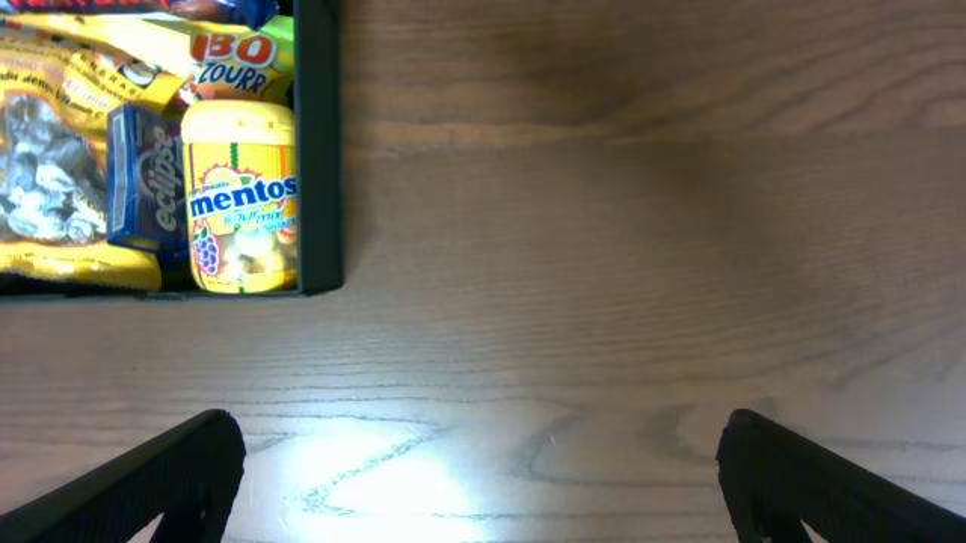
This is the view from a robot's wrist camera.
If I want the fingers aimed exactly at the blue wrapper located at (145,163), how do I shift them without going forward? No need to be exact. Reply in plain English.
18 centimeters left and 2 centimeters up.

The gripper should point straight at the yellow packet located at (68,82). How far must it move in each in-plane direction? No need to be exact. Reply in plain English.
22 centimeters left and 5 centimeters up to line up with the yellow packet located at (68,82).

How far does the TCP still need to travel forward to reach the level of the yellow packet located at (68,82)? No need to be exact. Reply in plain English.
The yellow packet located at (68,82): 20 centimeters.

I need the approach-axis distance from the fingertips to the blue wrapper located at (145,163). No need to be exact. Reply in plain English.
Estimated 19 centimeters.

